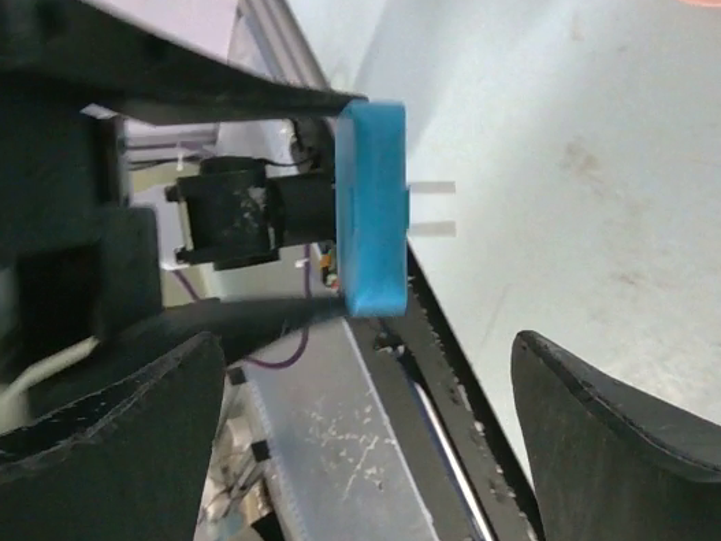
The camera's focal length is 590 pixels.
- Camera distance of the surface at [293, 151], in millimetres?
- Roughly 601 mm.
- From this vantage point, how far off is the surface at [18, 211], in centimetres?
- Roughly 13.8 cm.
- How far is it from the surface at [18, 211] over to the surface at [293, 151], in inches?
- Roughly 18.7 in.
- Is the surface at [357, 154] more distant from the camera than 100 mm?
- Yep.
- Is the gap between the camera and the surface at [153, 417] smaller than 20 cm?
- Yep.
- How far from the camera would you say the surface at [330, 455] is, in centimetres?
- Roughly 66.4 cm.
